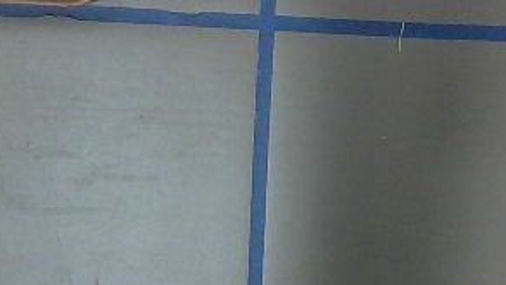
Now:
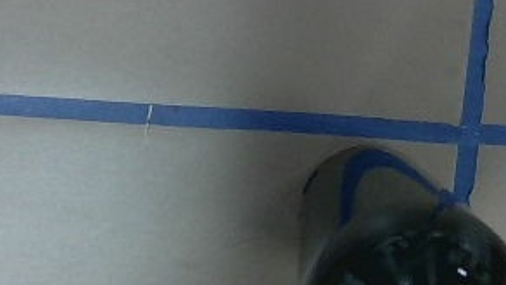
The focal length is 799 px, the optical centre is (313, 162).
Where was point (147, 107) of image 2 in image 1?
[401, 25]
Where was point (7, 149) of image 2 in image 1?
[298, 57]
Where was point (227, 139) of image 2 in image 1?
[456, 46]
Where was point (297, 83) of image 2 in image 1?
out of view
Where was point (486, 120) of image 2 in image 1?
out of view
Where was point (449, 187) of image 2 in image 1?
out of view
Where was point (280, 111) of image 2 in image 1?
[496, 25]
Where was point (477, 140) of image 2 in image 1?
out of view
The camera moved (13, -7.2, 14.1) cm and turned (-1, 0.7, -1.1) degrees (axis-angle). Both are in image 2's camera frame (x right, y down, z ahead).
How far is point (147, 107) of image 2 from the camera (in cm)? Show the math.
In image 1: (401, 25)
Lens distortion: small
With the camera's turn undone = (401, 25) rotated by (1, -0.7, 1.1) degrees = (394, 12)
Shift in x = 394 - 147 = 247 px
Pixels from centre = 394 - 313 = 81 px
Depth = (focal length * move right - pixels from centre * move ahead) / shift = (799 * 13 - 81 * 14.1) / 247 = (10387 - 1142.1) / 247 = 9244.9 / 247 = 37.4 cm
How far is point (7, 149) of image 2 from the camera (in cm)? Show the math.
In image 1: (298, 57)
Lens distortion: small
With the camera's turn undone = (298, 57) rotated by (1, -0.7, 1.1) degrees = (290, 42)
Shift in x = 290 - 7 = 283 px
Pixels from centre = 290 - 313 = -23 px
Depth = (focal length * move right - pixels from centre * move ahead) / shift = (799 * 13 - (-23) * 14.1) / 283 = (10387 - (-324.3)) / 283 = 10711.3 / 283 = 37.8 cm
